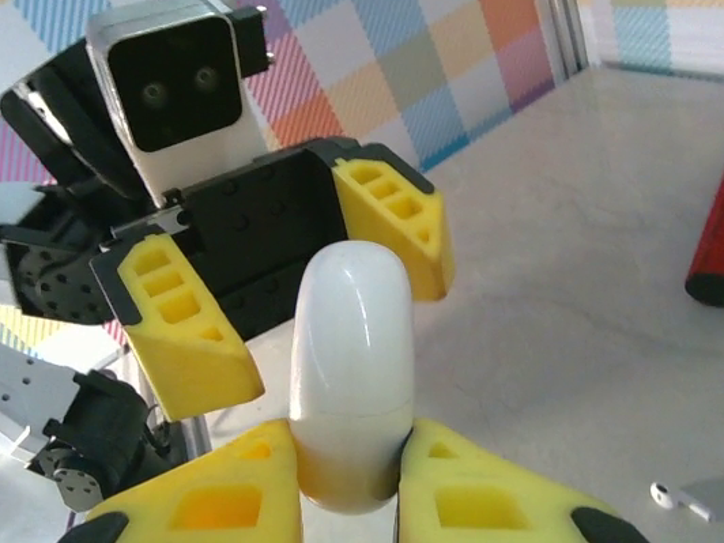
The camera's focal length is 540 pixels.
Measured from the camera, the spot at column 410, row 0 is 71 centimeters away.
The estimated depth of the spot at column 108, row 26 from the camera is 16 centimeters.
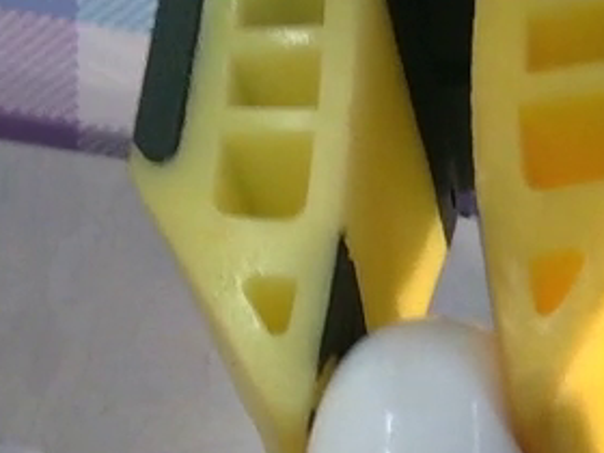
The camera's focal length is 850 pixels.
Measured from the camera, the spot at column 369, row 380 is 7 centimeters away.
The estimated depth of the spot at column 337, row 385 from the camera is 8 centimeters.
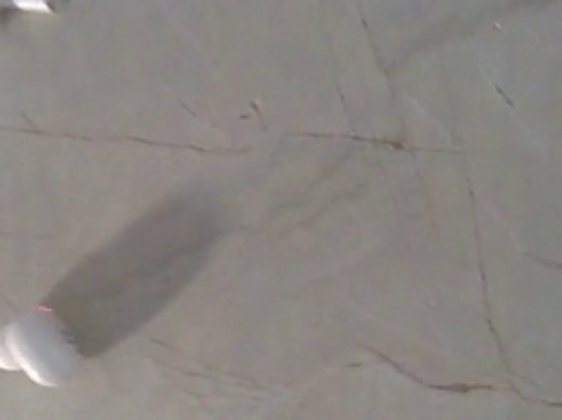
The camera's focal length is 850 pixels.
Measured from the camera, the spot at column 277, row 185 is 20 centimeters away.
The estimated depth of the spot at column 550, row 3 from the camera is 18 centimeters.
